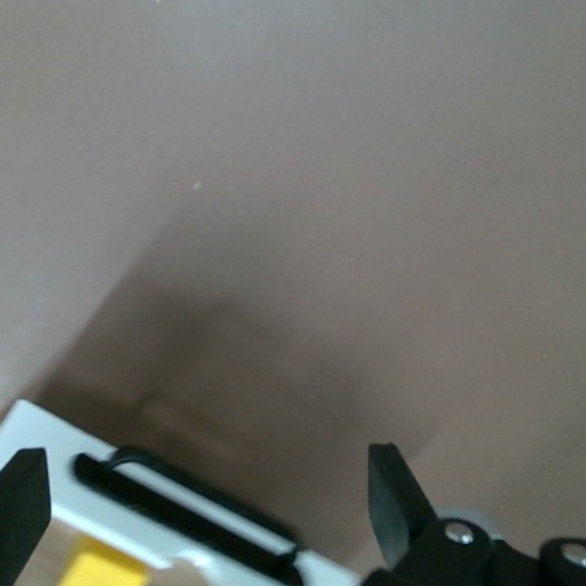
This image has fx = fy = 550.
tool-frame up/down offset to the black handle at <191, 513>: down by 15 centimetres
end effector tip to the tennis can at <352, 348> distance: no tennis can in this image
